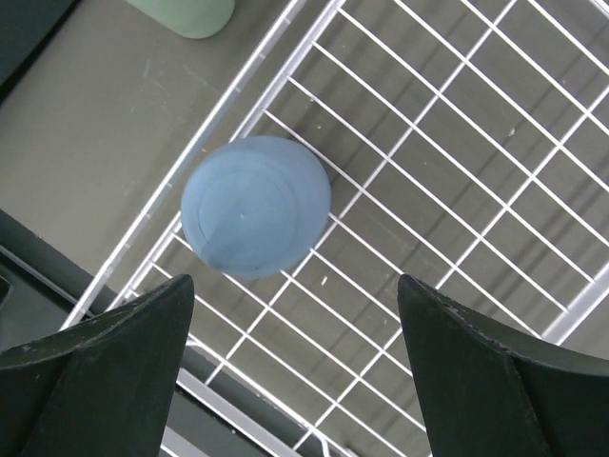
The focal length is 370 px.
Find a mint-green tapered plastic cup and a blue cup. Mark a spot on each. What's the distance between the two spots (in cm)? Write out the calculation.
Mint-green tapered plastic cup: pixel (191, 18), depth: about 23.8 cm
Blue cup: pixel (257, 197), depth: about 14.6 cm
Offset in the image plane: about 13.5 cm
Depth offset = 23.8 - 14.6 = 9.2 cm
Distance = sqrt(offset in the image plane^2 + depth offset^2) = sqrt(13.5^2 + 9.2^2) = 16.3 cm
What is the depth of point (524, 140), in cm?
28.4
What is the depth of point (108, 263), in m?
0.197
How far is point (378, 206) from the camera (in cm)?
29.3
